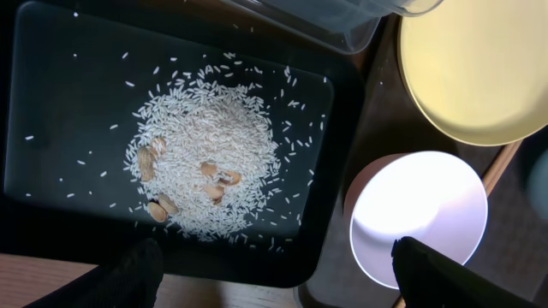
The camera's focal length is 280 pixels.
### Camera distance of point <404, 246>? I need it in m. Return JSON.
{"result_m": 0.089}

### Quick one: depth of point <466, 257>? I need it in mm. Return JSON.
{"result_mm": 236}

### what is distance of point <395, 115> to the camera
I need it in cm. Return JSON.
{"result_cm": 25.2}

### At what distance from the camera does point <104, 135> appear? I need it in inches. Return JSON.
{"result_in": 8.8}

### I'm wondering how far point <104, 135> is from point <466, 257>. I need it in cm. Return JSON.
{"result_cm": 31.9}

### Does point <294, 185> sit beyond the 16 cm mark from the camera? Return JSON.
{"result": true}

